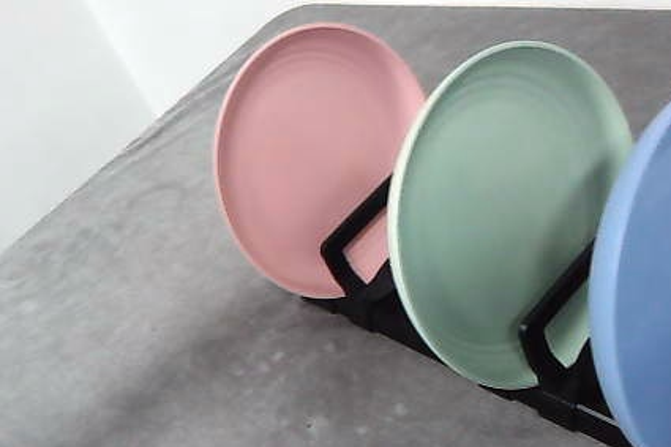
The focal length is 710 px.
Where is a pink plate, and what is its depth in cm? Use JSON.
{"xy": [319, 109], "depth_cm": 54.9}
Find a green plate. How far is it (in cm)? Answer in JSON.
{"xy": [515, 146], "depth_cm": 43.1}
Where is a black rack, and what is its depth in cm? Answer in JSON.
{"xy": [569, 398], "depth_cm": 42.4}
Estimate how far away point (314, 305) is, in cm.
60.4
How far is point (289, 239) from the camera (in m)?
0.556
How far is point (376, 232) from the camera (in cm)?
57.2
